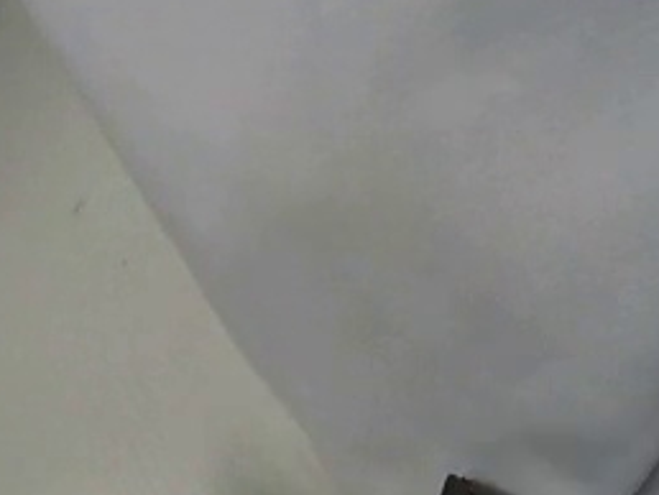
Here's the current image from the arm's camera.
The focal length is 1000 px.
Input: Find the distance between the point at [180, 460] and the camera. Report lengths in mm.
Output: roughly 223 millimetres
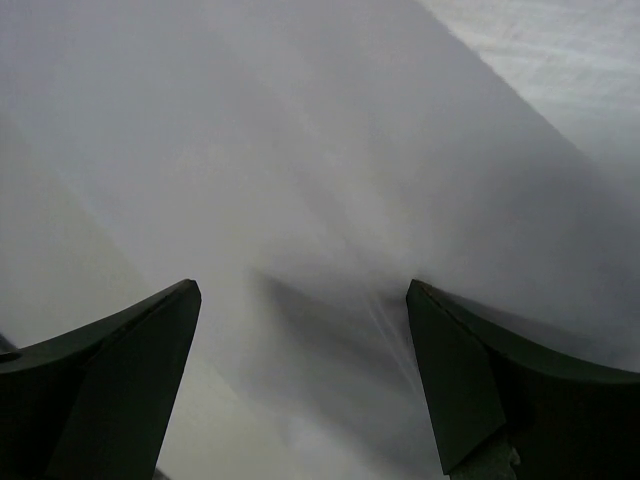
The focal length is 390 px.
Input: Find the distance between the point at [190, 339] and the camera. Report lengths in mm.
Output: roughly 141 millimetres
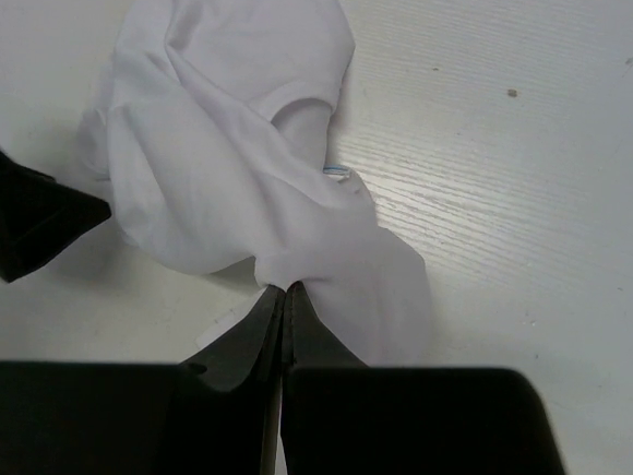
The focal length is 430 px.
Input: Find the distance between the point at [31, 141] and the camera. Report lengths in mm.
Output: roughly 379 millimetres
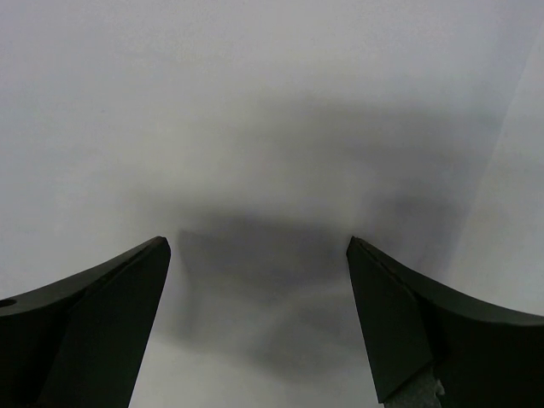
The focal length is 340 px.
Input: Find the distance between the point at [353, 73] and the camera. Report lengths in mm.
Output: roughly 131 millimetres
